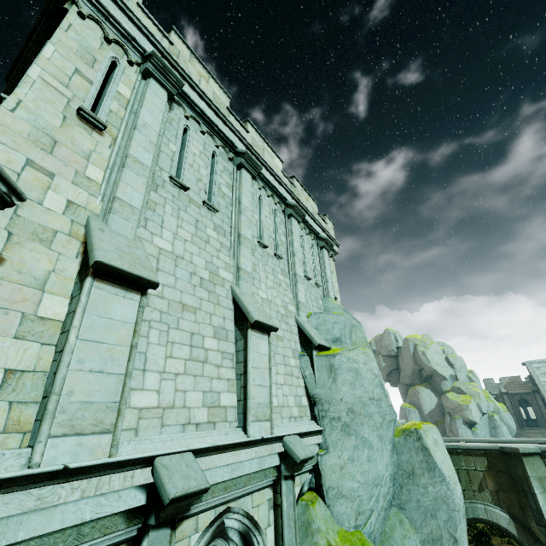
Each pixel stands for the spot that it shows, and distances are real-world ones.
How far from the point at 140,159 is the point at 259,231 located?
4.66 meters

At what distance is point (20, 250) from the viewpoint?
11.6 ft

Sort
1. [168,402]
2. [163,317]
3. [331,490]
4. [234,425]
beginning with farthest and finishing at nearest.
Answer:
1. [331,490]
2. [234,425]
3. [163,317]
4. [168,402]

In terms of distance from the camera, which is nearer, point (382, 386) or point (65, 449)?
point (65, 449)

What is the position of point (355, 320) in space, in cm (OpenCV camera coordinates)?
(357, 205, 1184)

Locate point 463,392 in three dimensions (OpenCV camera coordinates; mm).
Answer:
(27719, 17425, 39688)

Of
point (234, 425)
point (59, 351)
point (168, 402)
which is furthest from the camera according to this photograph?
point (234, 425)

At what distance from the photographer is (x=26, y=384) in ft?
10.2

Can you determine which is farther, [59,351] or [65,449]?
[59,351]

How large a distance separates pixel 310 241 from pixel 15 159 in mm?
10760

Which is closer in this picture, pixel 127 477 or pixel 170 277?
pixel 127 477

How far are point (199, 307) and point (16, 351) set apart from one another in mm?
2978

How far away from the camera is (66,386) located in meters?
3.13

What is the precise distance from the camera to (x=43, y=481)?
108 inches

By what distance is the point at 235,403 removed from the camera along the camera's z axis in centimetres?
565

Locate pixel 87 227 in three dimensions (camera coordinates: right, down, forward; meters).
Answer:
(-2.90, -0.71, 4.27)

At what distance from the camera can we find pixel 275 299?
28.4 ft

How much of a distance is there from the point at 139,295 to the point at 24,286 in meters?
1.33

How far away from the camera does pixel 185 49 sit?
8.37 meters

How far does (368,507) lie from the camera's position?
7.00m

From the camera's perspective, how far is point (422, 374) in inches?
1777

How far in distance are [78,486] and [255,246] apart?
6.85 m

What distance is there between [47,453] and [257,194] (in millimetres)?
8767
